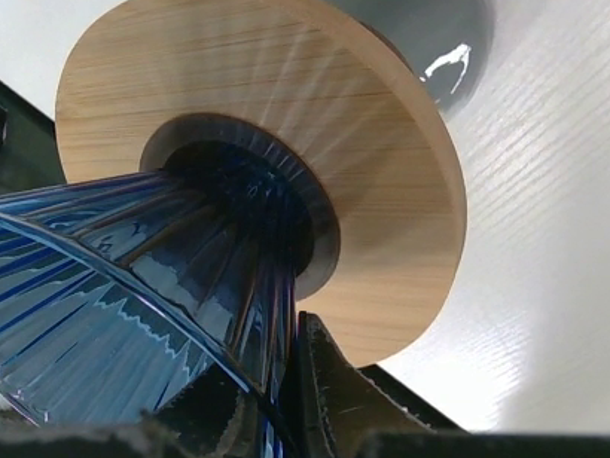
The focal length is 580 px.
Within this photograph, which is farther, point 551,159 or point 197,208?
point 551,159

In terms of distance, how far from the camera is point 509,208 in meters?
0.287

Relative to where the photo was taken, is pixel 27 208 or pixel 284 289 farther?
pixel 284 289

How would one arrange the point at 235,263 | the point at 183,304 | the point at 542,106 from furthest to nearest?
1. the point at 542,106
2. the point at 235,263
3. the point at 183,304

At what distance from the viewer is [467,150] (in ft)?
0.912

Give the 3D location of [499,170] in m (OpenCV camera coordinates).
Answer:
(0.091, -0.027, 0.277)

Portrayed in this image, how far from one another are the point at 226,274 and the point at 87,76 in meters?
0.075

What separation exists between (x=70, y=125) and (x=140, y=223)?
69 millimetres

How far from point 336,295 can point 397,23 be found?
149 millimetres

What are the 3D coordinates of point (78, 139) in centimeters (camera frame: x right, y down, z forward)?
(-6.6, -2.6, 16.8)

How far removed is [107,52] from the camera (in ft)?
0.480

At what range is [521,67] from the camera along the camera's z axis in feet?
0.810

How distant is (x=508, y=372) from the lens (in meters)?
0.351

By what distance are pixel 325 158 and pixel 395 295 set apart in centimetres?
4.1

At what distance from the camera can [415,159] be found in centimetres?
12.8

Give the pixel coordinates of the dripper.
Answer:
[104, 289]

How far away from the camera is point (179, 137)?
0.150 meters

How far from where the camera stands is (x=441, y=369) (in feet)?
1.223
